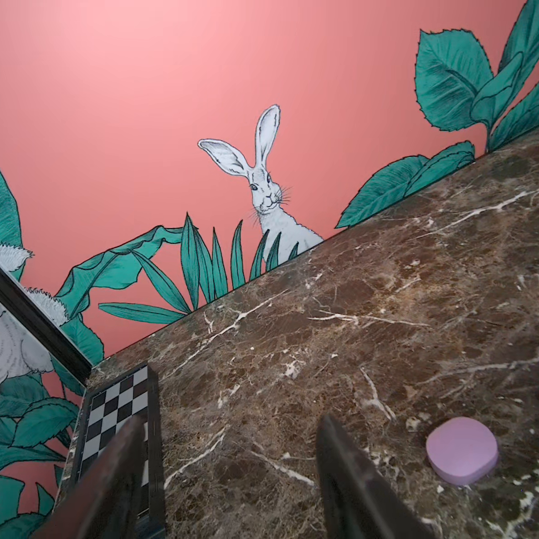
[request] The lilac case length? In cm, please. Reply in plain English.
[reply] The estimated length of the lilac case is 6.1 cm.
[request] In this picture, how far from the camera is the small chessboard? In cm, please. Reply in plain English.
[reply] Seen from the camera, the small chessboard lies at a depth of 50.6 cm.
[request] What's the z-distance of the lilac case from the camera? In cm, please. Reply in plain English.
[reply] The z-distance from the camera to the lilac case is 28.2 cm.
